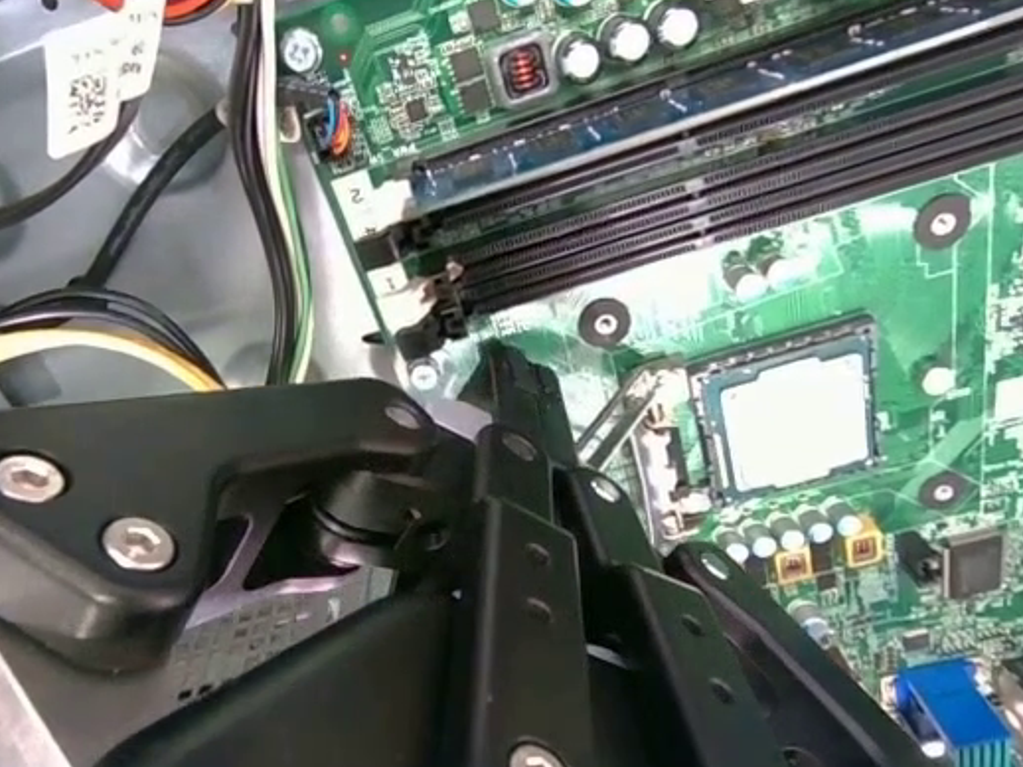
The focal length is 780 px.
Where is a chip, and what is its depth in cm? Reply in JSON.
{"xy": [974, 556], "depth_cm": 21.6}
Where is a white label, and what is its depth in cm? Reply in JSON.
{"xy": [83, 64], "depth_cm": 8.0}
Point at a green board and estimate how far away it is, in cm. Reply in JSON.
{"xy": [964, 309], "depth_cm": 18.0}
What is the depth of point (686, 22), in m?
0.14
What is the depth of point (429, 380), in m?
0.19
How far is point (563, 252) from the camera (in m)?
0.17
